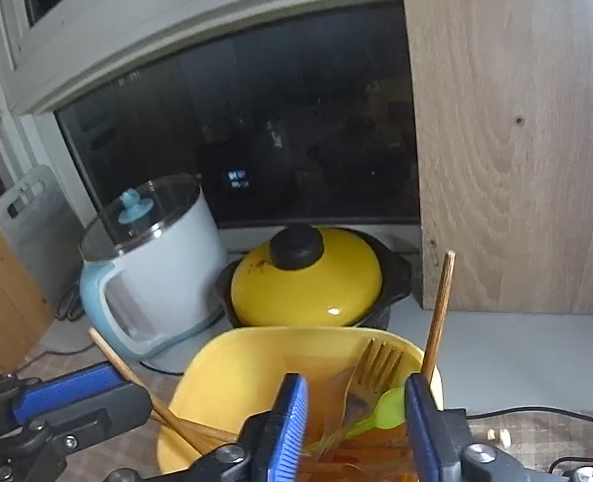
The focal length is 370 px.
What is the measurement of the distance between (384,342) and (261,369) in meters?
0.084

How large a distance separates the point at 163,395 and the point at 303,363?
0.763ft

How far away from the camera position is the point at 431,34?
0.248m

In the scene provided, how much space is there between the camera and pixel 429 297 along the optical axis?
0.370m

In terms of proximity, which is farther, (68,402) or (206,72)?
(206,72)

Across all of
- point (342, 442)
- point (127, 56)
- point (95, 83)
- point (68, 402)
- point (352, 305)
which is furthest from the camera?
point (95, 83)

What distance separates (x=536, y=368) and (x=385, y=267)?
7.02 inches

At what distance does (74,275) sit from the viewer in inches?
24.34

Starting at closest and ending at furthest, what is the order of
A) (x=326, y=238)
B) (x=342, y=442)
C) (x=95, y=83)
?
(x=342, y=442)
(x=326, y=238)
(x=95, y=83)

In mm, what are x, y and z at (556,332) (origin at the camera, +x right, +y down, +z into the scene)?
(266, 88, 304)

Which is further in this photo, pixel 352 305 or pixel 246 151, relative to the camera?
pixel 246 151

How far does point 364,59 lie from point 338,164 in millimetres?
142

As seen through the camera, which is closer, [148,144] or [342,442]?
[342,442]

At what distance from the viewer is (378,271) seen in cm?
33.3

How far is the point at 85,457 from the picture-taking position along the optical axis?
1.047 ft

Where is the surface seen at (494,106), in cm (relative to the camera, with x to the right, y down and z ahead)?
(15.5, -11.6, 25.7)

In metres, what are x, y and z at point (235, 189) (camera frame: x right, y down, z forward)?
(-0.091, -0.077, 0.541)

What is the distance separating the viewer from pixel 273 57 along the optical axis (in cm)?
39.7

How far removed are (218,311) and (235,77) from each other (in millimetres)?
287

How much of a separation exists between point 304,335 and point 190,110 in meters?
0.385

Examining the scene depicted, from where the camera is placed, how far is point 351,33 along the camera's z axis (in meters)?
0.352

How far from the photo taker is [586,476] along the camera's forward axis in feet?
0.165

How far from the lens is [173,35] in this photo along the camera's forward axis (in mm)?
363
